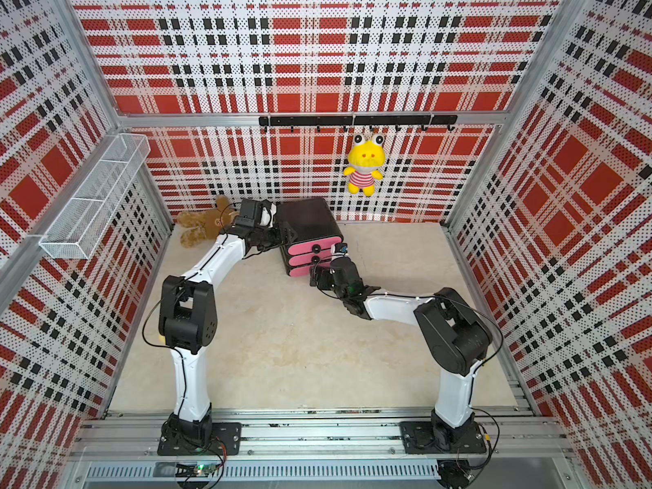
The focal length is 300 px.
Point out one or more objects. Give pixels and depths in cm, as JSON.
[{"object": "white wire mesh basket", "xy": [102, 188], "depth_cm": 80.3}, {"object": "brown teddy bear", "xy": [199, 226], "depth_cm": 114.8}, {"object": "aluminium mounting rail", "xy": [322, 435], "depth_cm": 76.4}, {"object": "yellow frog plush toy", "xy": [365, 155], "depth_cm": 93.7}]
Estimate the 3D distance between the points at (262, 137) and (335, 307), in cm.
61.8
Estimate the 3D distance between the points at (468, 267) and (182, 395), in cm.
107.7
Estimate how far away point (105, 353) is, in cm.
87.6
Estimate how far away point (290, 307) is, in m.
0.997
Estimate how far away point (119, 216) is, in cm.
95.5
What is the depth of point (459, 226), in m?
1.242
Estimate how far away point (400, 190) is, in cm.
117.7
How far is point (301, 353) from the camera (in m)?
0.897
